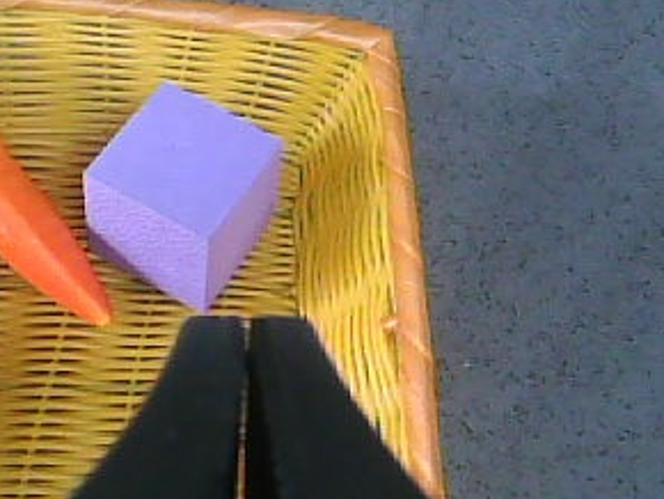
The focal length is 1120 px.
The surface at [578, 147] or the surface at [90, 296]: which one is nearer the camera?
surface at [90, 296]
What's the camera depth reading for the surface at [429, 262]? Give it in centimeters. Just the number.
53.1
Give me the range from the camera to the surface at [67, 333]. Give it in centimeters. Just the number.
47.1
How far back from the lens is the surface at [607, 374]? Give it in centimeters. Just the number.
51.5
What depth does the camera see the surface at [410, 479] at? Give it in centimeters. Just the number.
8.5
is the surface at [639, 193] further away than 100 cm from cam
No
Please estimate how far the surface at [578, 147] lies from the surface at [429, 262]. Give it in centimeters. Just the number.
11.3
